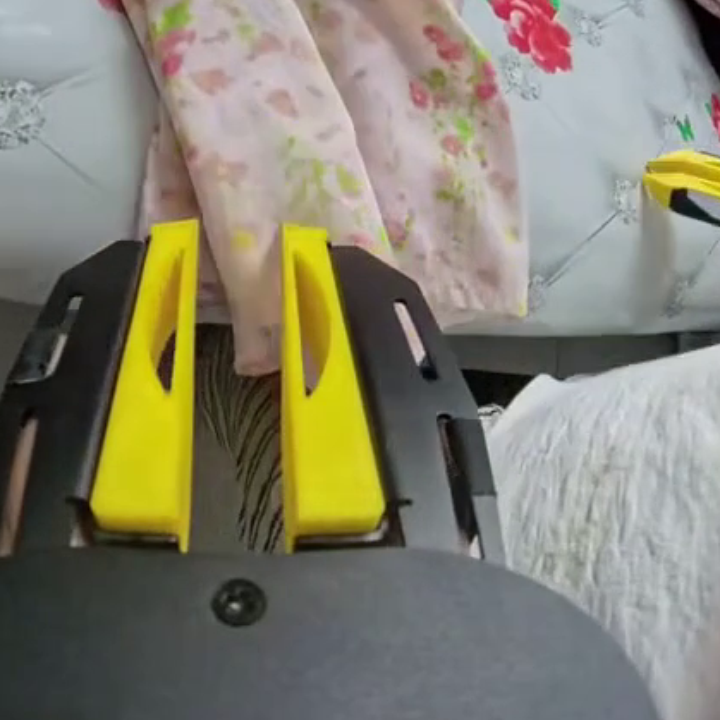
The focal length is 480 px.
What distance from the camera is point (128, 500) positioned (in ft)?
0.214

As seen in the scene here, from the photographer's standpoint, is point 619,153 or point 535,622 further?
point 619,153

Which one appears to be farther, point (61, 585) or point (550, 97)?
point (550, 97)

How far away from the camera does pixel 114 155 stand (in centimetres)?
19.2

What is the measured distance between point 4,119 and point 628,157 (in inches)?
16.76

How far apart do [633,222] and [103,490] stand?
0.399m

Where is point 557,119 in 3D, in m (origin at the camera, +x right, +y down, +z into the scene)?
(0.144, -0.153, 0.296)

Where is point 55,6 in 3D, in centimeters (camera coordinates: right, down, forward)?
(-15.1, -17.5, 16.5)

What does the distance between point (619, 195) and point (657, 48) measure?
0.203m

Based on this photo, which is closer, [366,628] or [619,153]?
[366,628]

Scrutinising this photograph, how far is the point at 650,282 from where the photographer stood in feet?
1.241

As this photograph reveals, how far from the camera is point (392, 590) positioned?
0.196ft

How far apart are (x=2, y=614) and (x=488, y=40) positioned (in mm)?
355

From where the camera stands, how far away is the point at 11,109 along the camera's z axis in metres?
0.166

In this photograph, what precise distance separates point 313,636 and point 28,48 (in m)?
0.262

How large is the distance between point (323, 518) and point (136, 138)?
203 millimetres

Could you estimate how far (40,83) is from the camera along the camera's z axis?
0.170 m

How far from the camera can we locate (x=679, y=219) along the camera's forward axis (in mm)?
382

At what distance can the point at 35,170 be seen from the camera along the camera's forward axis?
17.8 cm

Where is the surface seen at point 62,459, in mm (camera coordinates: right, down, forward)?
(-44, 18, 65)

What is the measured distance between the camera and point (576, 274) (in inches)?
12.97
